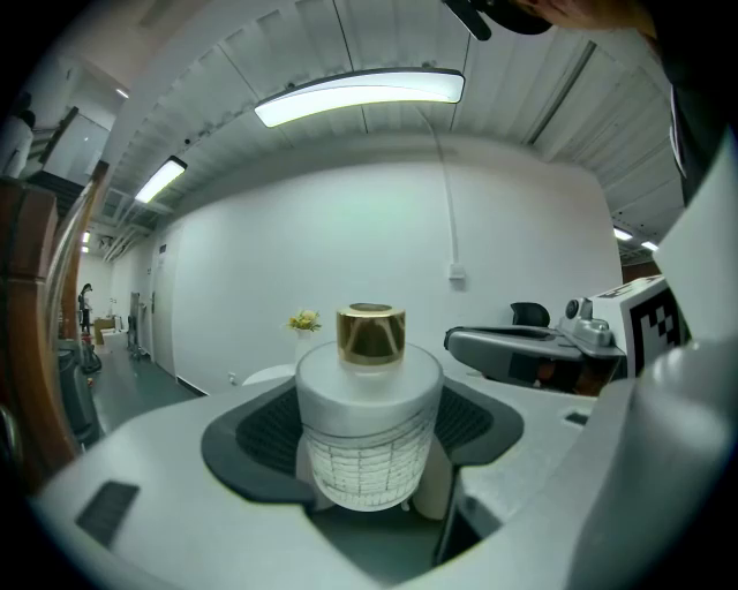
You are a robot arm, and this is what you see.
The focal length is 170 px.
Please tell me whether the spot at column 442, row 318 or the small frosted white bottle at column 369, row 432 is farther from the camera.
=> the spot at column 442, row 318
The spot at column 361, row 174 is less than 72 cm from camera, true? Answer yes or no.
=> no
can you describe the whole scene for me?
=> a gripper with dark pads is around a frosted glass bottle with a shiny gold top, in a room with white walls and long ceiling lights. yellow flowers stand near the wall behind it, and a hallway with a greenish floor runs off to the left. on the right there's some grey equipment and a black and white marker pattern.
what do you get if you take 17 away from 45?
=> 28
I'd like the distance from the camera to the gold cap at column 370, row 332. In cm, please. No need to be exact.
=> approx. 7 cm
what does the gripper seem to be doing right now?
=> gripping or picking up an object
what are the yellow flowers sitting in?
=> they're in a white vase over by the wall.
